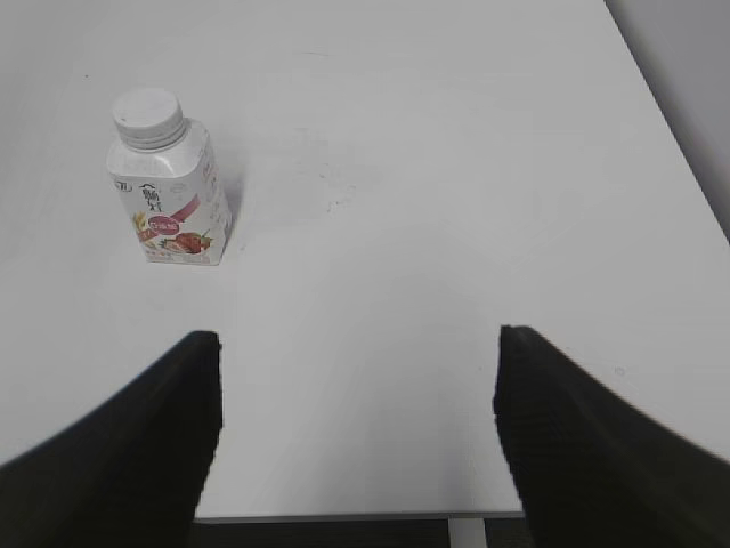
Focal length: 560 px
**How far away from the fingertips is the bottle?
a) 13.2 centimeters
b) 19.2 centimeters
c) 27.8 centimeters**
c)

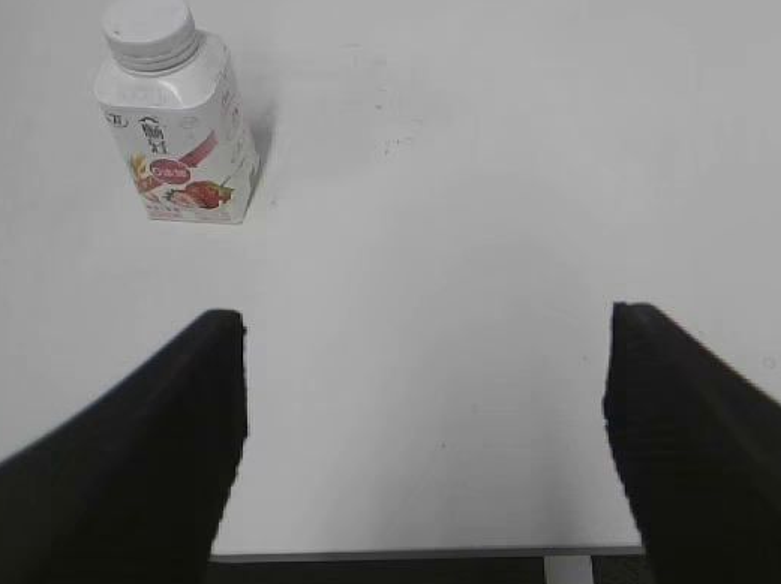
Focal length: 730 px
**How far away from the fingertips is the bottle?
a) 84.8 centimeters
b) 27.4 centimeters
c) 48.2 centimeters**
b)

